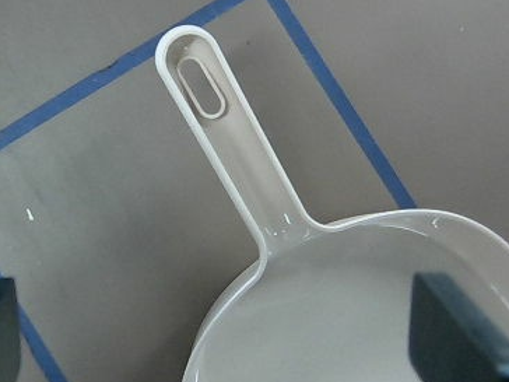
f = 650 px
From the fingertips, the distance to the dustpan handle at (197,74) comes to 0.253 metres.
